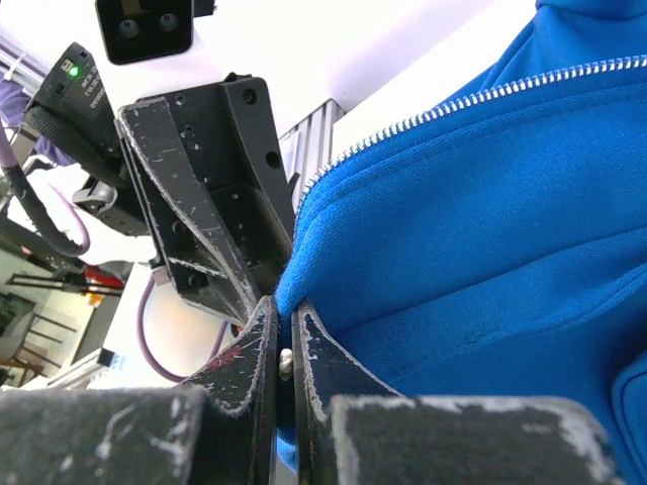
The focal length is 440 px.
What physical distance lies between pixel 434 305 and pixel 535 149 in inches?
2.42

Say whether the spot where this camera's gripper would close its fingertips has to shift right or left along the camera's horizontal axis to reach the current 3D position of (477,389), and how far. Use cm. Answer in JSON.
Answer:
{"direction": "right", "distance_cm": 6.8}

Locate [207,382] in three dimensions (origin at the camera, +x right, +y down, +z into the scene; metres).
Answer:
(-0.020, 0.025, 0.076)

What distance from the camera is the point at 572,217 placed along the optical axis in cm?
14.6

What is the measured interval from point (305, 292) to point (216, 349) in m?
0.425

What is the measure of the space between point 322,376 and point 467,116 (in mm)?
94

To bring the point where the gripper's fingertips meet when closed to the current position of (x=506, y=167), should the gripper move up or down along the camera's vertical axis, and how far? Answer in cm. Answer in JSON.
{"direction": "up", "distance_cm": 4.5}

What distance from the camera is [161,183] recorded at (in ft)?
0.597

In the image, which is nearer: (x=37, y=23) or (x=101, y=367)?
(x=37, y=23)

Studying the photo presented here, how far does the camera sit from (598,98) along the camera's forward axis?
141 millimetres

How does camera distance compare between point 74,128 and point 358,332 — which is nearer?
point 358,332

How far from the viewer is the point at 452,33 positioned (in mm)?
543

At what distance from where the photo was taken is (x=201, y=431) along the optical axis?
0.102 feet

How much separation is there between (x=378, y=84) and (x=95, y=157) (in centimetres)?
44.6

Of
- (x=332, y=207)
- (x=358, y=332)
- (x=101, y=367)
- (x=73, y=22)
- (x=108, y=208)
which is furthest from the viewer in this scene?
(x=101, y=367)

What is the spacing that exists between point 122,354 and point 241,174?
649mm

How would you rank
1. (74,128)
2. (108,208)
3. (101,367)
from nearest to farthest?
(74,128) → (108,208) → (101,367)

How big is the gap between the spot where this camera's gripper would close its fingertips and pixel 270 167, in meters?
0.081

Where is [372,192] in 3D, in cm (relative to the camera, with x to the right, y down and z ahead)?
(1.4, -1.5, 13.3)

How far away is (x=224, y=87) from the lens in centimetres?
19.9

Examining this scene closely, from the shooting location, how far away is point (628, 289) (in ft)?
0.519

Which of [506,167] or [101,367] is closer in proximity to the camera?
[506,167]

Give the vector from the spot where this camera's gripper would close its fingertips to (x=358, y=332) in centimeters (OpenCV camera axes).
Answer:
(2.4, 1.1, 1.0)

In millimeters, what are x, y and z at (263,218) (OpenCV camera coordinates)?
(-29, -11, 206)

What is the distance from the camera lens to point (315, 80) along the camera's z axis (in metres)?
0.624

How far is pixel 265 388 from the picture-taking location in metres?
0.074

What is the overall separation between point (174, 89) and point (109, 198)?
0.509 feet
